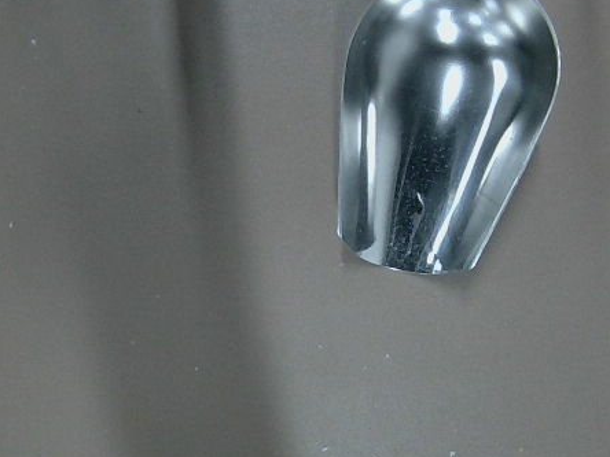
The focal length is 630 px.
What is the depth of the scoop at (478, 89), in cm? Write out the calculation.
Actual span ≈ 9.8 cm
Opposite edges: (346, 70), (552, 101)
Span in the image = √((552 − 346)² + (101 − 70)²) = 208 px
Depth = focal length × actual span ÷ span in the image = 630 × 9.8 ÷ 208 = 29.7 cm
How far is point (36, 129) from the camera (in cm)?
33.0
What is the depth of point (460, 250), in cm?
31.7
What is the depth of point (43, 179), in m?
0.332
